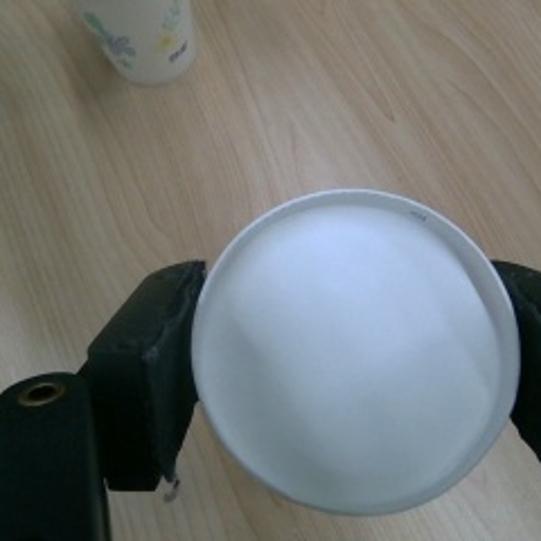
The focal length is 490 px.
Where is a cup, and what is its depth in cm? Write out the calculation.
Pixel: (143, 28)
Edge pixels: (100, 42), (192, 42)
Size in the image = 192 - 100 = 92 px
Actual size ≈ 5.1 cm
Distance from the camera = focal length × actual size / size in the image = 490 × 5.1 / 92 = 27.2 cm
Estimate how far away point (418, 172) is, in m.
0.286
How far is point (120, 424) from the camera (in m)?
0.070
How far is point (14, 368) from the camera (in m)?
0.252
